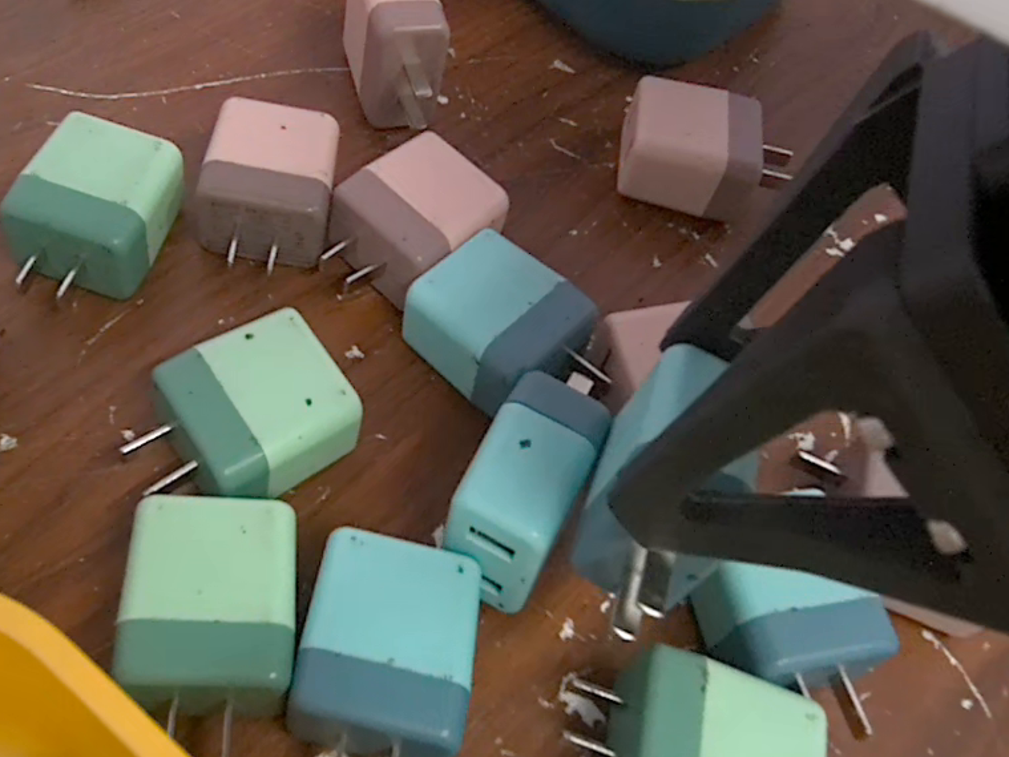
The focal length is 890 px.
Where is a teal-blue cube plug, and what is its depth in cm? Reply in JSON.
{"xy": [533, 463], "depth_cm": 22.4}
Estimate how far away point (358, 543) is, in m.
0.224
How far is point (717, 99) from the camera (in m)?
0.328
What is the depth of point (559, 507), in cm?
22.1
